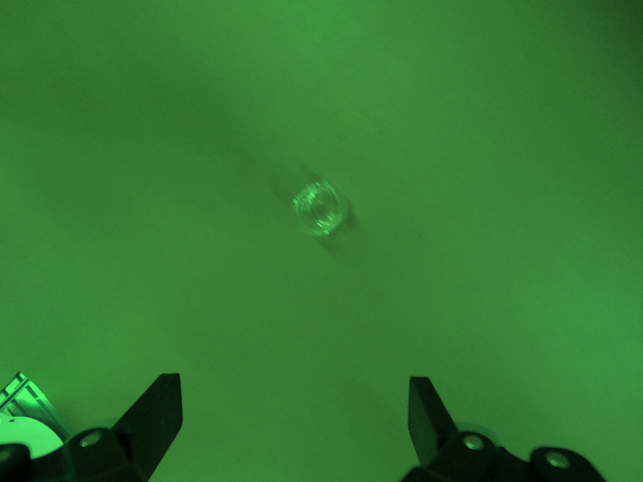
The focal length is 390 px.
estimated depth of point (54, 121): 48.5 centimetres
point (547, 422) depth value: 40.5 centimetres
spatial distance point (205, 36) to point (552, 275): 44.4 centimetres
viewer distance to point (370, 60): 39.2 centimetres
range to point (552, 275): 38.3 centimetres
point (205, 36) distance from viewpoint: 42.6 centimetres
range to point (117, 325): 50.8 centimetres
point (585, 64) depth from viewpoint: 35.2 centimetres
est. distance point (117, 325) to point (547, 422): 52.3 centimetres
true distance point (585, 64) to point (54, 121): 59.3 centimetres
